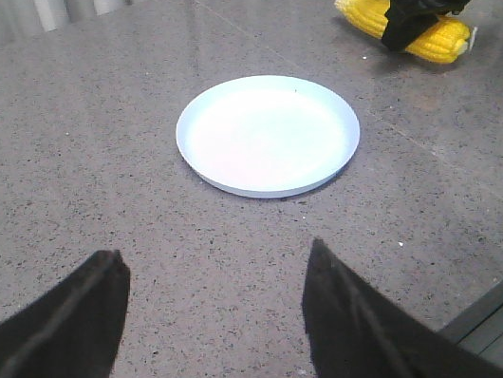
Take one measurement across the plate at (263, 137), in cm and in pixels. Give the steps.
True span ~ 17.9 cm
Edge pixels: (176, 137), (359, 137)
Span in pixels = 359 - 176 = 183 px
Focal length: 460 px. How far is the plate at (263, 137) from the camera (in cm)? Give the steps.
Distance = focal length * true span / span in pixels = 460 * 17.9 / 183 = 45.0 cm
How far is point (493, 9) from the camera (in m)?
0.64
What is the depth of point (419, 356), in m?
0.07
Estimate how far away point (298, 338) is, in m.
0.33
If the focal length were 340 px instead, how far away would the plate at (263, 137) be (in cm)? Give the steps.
Distance = focal length * true span / span in pixels = 340 * 17.9 / 183 = 33.3 cm
